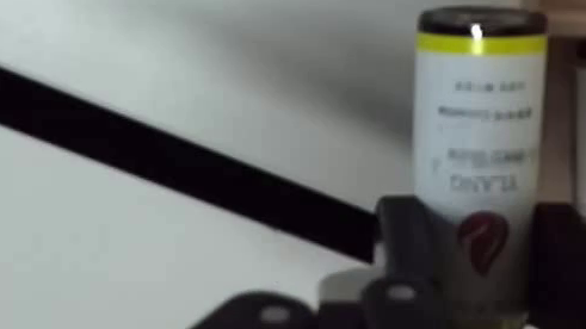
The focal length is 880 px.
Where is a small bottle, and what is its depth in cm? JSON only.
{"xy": [479, 120], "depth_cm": 16.1}
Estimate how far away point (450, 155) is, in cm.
16.3
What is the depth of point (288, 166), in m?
0.299
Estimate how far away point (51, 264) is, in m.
0.304
